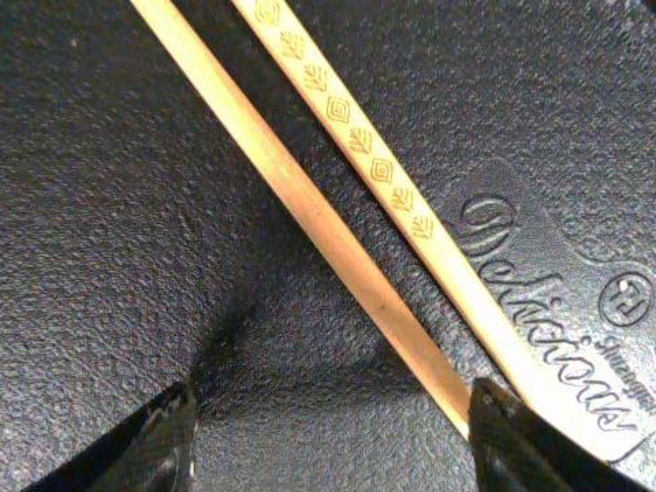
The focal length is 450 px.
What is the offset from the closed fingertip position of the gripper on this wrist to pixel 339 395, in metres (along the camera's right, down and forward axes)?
(0.002, 0.000, 0.006)

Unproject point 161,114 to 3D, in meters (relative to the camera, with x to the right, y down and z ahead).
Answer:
(-0.032, -0.026, 0.086)

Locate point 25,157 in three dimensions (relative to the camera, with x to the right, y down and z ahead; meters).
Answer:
(-0.058, -0.017, 0.085)

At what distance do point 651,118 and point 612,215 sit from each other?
2.3 cm

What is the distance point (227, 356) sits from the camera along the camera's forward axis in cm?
9.6

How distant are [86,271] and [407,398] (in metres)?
0.075

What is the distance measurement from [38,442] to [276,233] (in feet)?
0.224

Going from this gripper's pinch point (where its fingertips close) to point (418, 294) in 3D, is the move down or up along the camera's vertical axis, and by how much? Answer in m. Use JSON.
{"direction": "up", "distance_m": 0.023}

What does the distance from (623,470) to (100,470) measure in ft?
0.404

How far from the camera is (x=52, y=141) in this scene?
8.5 cm

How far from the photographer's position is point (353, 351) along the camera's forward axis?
9.9cm

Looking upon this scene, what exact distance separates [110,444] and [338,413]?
5.0cm

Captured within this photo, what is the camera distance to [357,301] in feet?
0.319

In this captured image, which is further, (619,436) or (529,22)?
(619,436)

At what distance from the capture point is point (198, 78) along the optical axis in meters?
0.085

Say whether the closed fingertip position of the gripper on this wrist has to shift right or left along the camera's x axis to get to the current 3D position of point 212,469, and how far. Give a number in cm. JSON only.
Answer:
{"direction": "left", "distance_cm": 2.7}

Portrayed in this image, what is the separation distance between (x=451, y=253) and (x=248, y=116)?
51mm

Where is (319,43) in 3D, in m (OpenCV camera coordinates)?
(-0.002, -0.040, 0.087)

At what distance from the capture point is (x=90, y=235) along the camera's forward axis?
0.089 metres

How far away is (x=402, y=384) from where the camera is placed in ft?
0.335

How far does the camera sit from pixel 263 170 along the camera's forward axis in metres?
0.089

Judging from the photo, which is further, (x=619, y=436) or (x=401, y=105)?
(x=619, y=436)

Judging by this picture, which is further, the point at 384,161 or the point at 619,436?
the point at 619,436

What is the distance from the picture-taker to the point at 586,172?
97 mm

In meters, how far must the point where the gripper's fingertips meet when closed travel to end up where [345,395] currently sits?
0.007
